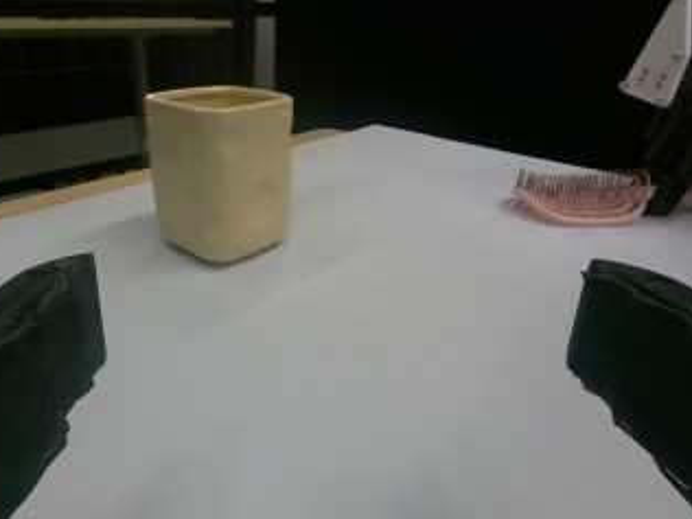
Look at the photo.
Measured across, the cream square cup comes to 10 cm.
